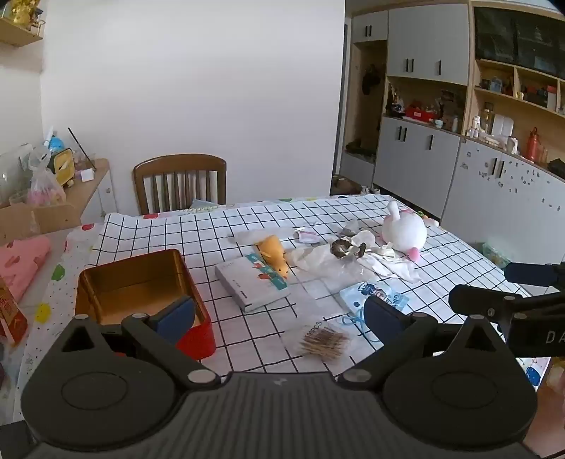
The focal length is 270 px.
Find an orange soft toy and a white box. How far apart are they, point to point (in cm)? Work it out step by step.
Orange soft toy: pixel (271, 249), depth ≈ 50.1 cm
White box: pixel (248, 278), depth ≈ 43.2 cm
Offset across the image ≈ 5.7 cm
Depth offset = 50.1 - 43.2 = 6.9 cm
Straight-line distance = √(offset across the image² + depth offset²) = √(5.7² + 6.9²) = 8.9 cm
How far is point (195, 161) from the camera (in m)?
1.15
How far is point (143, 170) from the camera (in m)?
1.09
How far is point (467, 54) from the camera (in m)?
1.39
